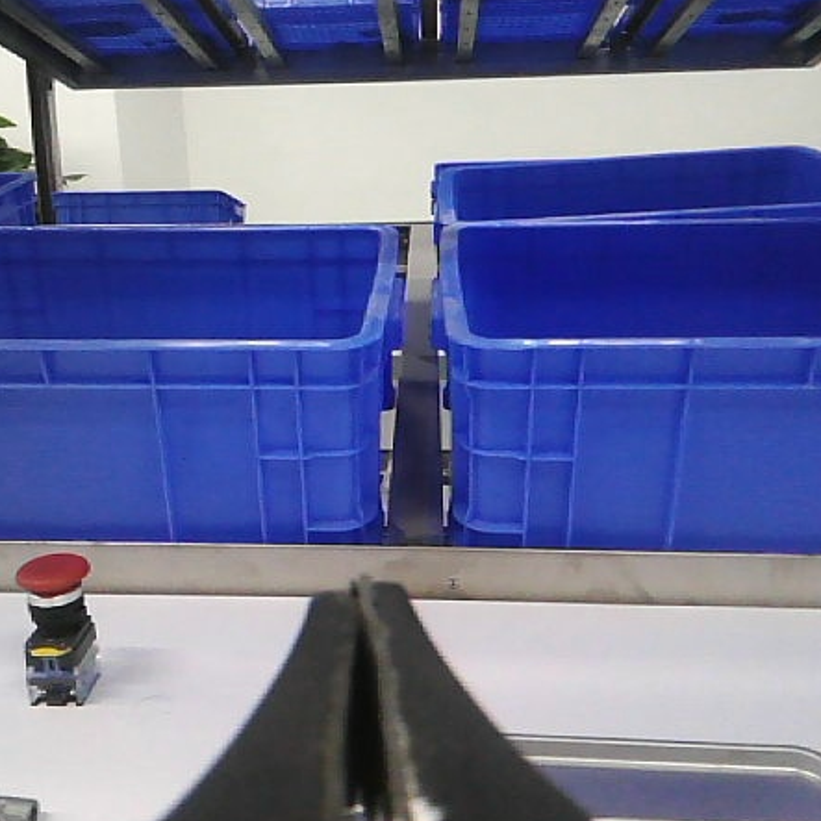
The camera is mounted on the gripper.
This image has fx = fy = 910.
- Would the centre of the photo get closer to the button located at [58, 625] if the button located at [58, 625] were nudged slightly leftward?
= no
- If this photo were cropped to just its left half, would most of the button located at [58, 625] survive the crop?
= yes
